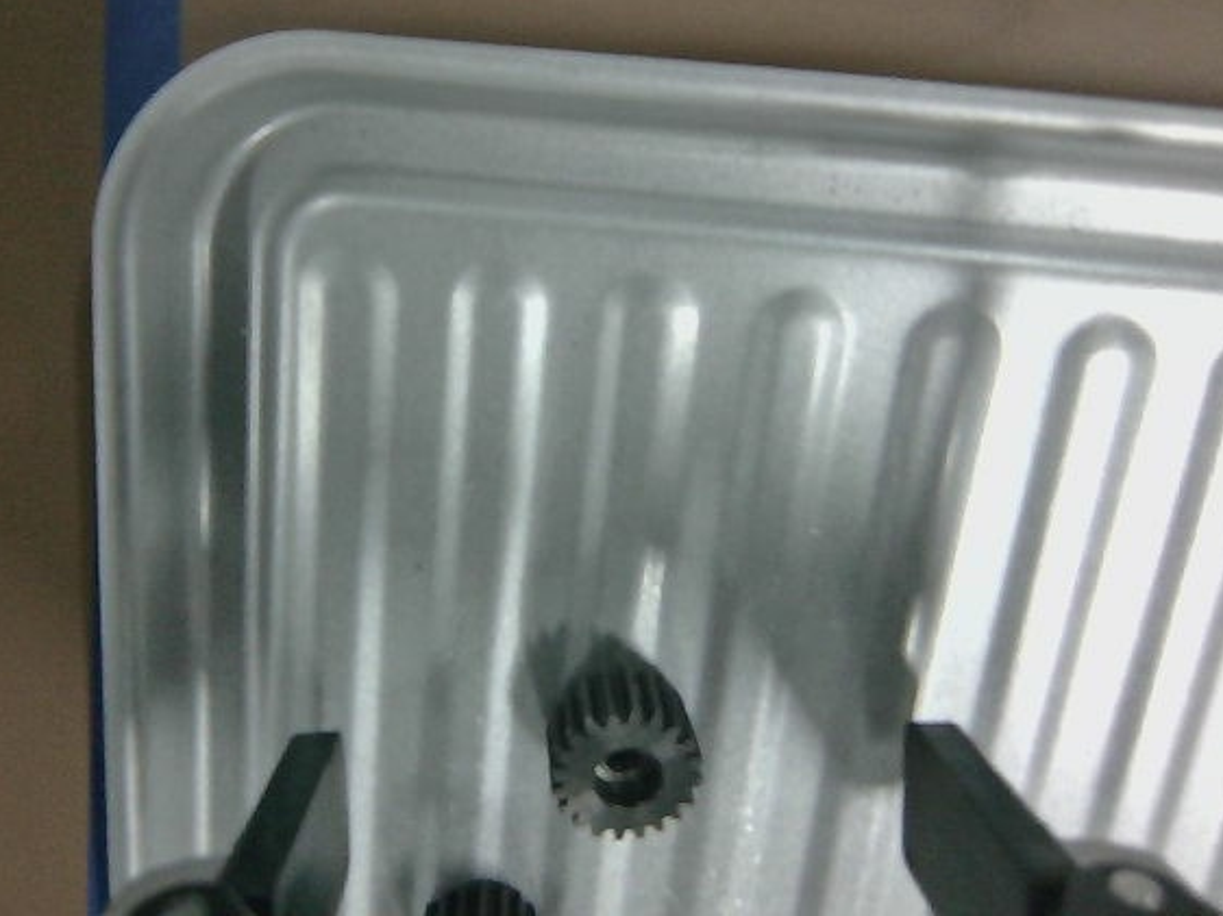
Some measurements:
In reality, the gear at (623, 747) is 0.020 m wide.
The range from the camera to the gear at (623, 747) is 0.141 m.
